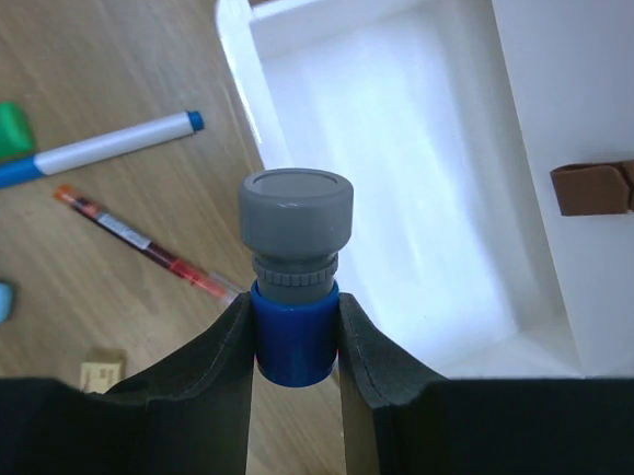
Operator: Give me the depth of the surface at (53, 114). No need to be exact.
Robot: Estimated at 242 millimetres.
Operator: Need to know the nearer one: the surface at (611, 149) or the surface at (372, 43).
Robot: Closer: the surface at (611, 149)
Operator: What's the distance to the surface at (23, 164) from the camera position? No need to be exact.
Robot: Maybe 233 millimetres.
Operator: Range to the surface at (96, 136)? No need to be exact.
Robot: The surface at (96, 136) sits about 244 millimetres away.
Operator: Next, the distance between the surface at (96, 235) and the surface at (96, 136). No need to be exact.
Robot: They're about 58 millimetres apart.
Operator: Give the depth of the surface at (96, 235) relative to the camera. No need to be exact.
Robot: 255 millimetres from the camera.
